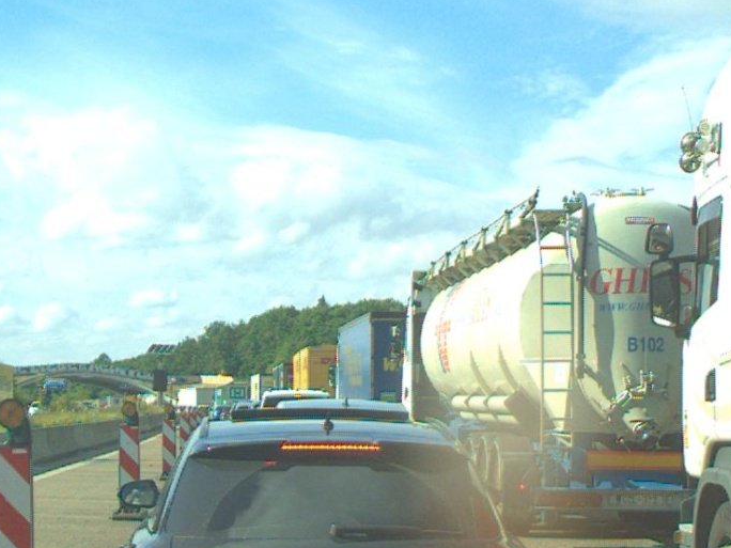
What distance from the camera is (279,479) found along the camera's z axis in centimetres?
653

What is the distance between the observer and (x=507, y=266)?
22.1m

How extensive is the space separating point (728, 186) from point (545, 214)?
8.58 metres

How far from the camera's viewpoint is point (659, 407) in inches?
733

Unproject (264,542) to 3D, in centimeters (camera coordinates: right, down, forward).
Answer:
(-38, 97, 646)

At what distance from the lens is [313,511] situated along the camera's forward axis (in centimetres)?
655

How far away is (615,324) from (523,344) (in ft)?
4.60

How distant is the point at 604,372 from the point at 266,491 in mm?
12569

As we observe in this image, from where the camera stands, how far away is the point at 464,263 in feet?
85.5

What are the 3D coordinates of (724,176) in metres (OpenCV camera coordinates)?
(2.27, -0.58, 11.04)

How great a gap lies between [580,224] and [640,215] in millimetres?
659

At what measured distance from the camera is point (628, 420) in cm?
1870

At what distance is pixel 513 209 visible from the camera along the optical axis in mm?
20747

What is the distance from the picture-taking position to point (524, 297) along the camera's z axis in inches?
765

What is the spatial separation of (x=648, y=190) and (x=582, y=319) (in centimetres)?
185

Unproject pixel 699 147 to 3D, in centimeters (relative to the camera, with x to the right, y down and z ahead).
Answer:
(215, -77, 1127)

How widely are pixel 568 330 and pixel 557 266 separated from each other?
2.28 feet

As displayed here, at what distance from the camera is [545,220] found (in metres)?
19.7
